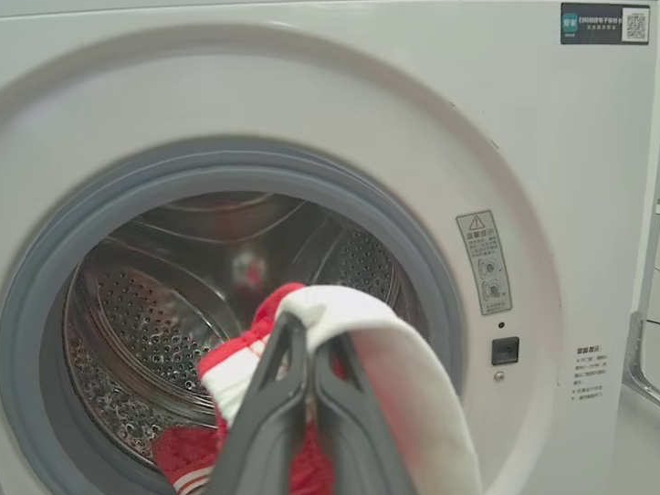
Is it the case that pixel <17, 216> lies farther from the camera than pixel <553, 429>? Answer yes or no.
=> no
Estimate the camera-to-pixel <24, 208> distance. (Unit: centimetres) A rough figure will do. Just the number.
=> 25
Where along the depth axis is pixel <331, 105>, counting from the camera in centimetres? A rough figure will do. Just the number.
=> 26
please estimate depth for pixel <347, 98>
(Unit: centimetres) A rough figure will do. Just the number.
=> 26
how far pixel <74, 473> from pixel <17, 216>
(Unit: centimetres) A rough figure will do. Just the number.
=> 18
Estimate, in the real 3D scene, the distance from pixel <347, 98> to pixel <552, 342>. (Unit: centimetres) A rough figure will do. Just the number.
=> 22
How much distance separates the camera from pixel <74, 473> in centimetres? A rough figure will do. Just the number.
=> 29
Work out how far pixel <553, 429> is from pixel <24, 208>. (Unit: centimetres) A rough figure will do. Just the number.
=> 38
